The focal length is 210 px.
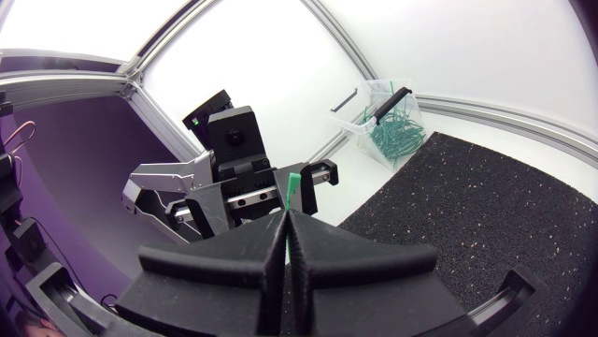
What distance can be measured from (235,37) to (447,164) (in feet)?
2.511

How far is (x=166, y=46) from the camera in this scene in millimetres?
632

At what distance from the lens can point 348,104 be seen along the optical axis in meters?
0.757

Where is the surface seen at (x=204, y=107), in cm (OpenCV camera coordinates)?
(-9.7, -5.7, 22.2)

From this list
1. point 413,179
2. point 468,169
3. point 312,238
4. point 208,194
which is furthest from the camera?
point 413,179

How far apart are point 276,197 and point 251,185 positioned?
24 mm

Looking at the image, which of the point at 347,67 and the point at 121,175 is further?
the point at 121,175

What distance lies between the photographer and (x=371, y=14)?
0.496 m

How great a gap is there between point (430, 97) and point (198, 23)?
2.778 feet

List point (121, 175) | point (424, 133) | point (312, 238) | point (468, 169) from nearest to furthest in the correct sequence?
point (312, 238) → point (468, 169) → point (424, 133) → point (121, 175)

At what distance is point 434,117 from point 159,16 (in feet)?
3.222

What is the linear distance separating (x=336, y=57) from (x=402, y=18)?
0.361 metres

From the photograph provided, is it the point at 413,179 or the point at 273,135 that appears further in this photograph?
the point at 273,135

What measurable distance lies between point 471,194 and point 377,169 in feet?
0.964

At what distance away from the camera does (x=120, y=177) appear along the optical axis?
125.7 centimetres

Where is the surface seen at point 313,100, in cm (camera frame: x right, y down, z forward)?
(8.8, -21.8, 78.5)

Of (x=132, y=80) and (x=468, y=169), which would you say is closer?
(x=468, y=169)

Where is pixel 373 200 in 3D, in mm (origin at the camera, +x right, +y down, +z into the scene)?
(197, 101, 471)

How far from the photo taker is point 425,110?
1.877ft

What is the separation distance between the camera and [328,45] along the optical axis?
732 millimetres

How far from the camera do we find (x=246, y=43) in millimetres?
684

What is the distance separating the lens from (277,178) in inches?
6.34

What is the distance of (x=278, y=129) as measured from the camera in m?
0.799
